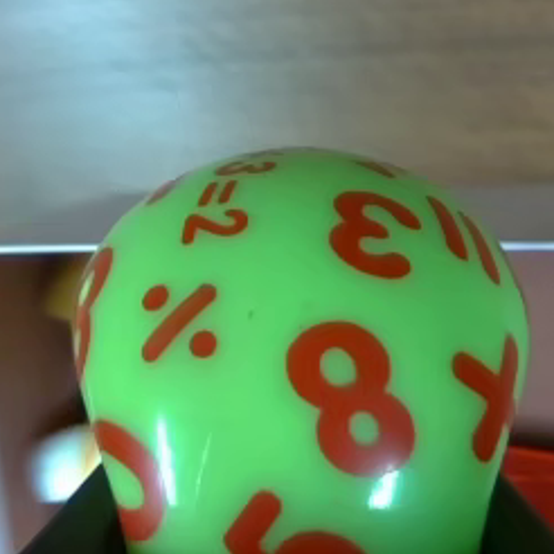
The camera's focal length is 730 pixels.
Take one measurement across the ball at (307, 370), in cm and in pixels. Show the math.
Real size ≈ 4.7 cm
Edges: (77, 370), (523, 370)
Apparent size = 523 - 77 = 446 px
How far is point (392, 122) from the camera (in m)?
0.255
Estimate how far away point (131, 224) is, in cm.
8.4
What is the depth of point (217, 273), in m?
0.072
